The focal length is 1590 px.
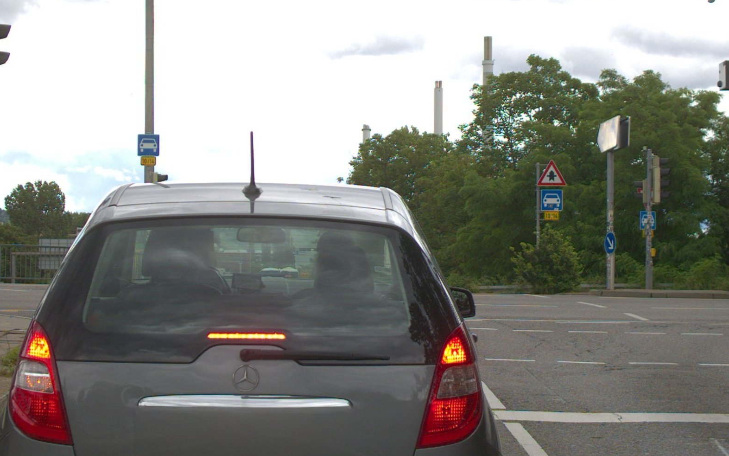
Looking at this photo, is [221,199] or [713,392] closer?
[221,199]

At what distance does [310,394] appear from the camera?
5.09m

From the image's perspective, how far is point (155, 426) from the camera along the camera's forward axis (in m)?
5.08

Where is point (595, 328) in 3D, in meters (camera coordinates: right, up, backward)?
(2.98, -1.28, -20.50)

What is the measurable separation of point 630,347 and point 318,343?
12.8 meters

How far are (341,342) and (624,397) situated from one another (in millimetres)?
7677

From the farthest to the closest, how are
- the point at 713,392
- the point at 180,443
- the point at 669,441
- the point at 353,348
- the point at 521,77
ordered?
the point at 521,77 → the point at 713,392 → the point at 669,441 → the point at 353,348 → the point at 180,443

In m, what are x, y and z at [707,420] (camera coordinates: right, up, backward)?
(2.45, -1.37, -11.43)

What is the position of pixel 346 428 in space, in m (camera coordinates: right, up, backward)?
(-0.06, -0.64, -5.12)

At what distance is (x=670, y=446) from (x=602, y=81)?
6519 centimetres

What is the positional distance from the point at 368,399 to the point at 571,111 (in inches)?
2695

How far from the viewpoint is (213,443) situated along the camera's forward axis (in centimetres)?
506

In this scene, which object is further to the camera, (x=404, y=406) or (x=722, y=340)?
(x=722, y=340)

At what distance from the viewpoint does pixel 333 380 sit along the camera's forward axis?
5.06 metres

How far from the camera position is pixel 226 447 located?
504cm

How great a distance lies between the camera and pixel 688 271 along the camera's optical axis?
5076cm

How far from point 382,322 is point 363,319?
35cm

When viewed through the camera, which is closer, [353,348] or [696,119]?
[353,348]

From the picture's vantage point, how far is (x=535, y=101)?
239ft

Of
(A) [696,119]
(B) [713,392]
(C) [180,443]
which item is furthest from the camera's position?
(A) [696,119]

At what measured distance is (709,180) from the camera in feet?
172

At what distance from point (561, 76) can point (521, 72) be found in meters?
2.13

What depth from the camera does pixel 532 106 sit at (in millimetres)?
72706
